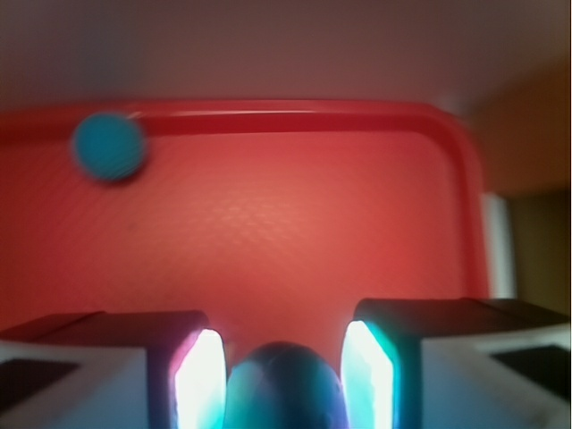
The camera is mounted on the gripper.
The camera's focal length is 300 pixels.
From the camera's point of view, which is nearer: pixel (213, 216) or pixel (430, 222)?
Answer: pixel (213, 216)
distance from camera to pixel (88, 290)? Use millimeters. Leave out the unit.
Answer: 186
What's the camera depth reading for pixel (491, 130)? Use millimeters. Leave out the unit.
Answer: 219
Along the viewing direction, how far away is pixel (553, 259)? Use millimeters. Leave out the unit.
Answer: 213
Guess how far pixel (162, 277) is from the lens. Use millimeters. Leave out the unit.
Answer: 196
